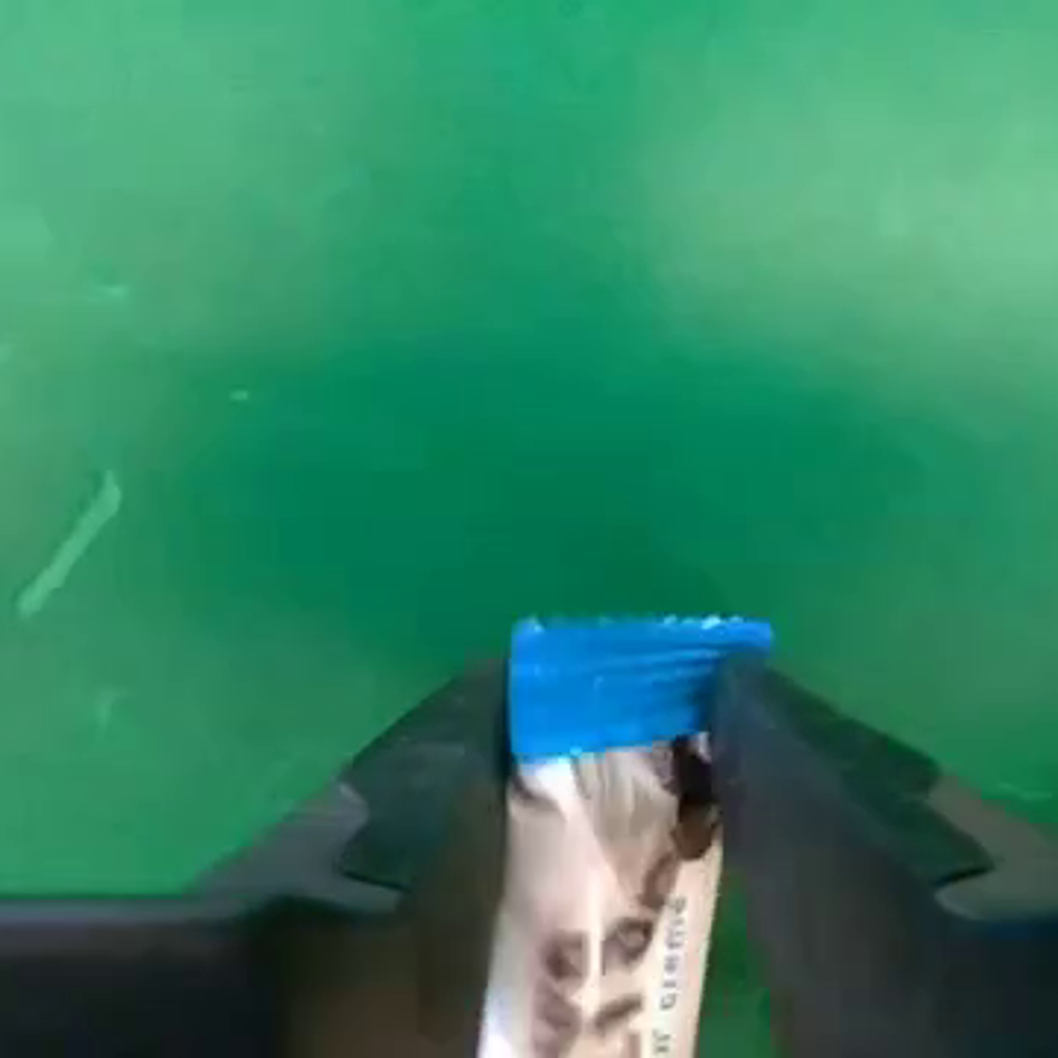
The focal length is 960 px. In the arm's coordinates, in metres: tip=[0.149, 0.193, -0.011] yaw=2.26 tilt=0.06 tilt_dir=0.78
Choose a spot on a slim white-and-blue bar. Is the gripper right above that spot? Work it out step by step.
Slim white-and-blue bar: at (606, 794)
Spot straight below the gripper: (616, 693)
Error right in the picture ~ -0.002 m
Error up in the picture ~ 0.001 m
Picture right, in the arm's axes = (cos(yaw), sin(yaw)) = (cos(2.26), sin(2.26)) = (-0.636, 0.772)
Picture up, in the arm's axes = (-sin(yaw), cos(yaw)) = (-0.772, -0.636)
Move = error right * picture right + error up * picture up = -0.002 * (-0.636, 0.772) + 0.001 * (-0.772, -0.636) = (0.001, -0.002) m
New position = tip + move = (0.149, 0.193) + (0.001, -0.002) = (0.150, 0.191) m
Distance to move = sqrt(0.001**2 + (-0.002)**2) = 0.002 m
Lined up (within 0.02 m)? 0.002 < 0.02, so yes
